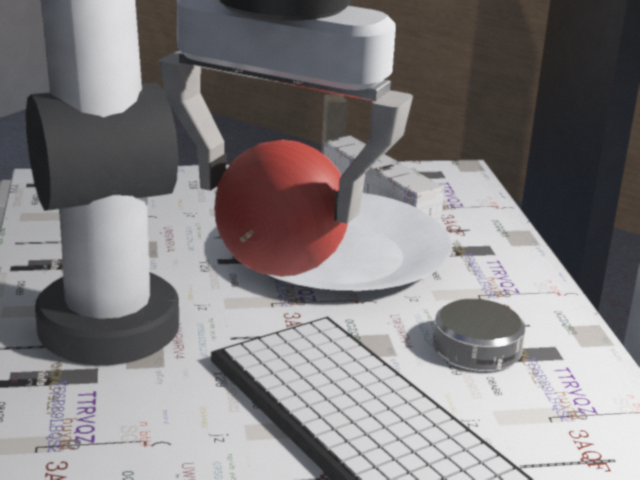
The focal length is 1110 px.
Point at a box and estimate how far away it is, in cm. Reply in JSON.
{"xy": [388, 177], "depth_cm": 132.2}
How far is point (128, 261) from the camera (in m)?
0.996
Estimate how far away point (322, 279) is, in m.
1.161
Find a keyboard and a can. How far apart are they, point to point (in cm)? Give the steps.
Keyboard: at (356, 409), depth: about 93.1 cm
Can: at (478, 335), depth: about 101.3 cm
Difference in the image plane: about 12.7 cm
Depth difference = 101.3 - 93.1 = 8.2 cm
Total distance = sqrt(difference in the image plane^2 + depth difference^2) = sqrt(12.7^2 + 8.2^2) = 15.1 cm
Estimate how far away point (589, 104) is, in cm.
245.2
